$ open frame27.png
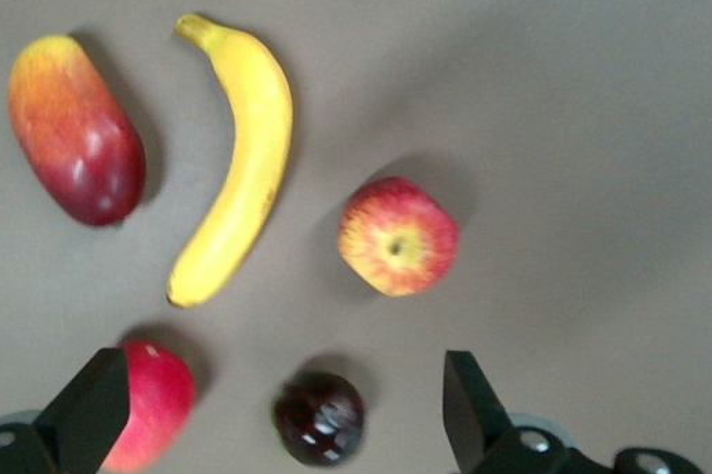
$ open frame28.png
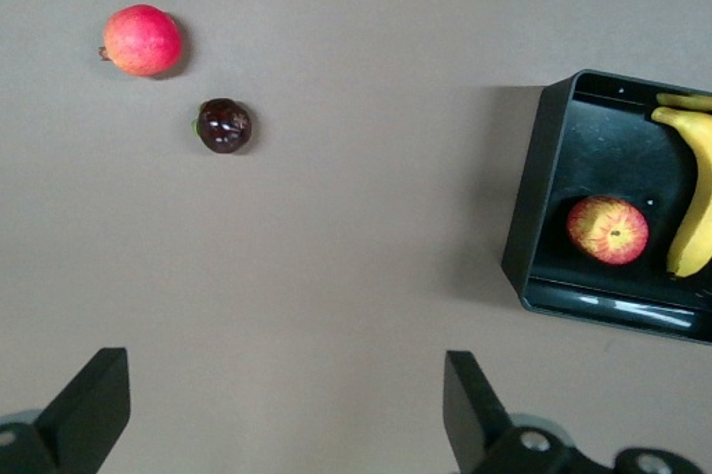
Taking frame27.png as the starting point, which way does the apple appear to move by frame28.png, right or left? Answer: right
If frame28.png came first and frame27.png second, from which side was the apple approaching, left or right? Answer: right
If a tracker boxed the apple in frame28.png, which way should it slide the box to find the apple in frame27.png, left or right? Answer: left
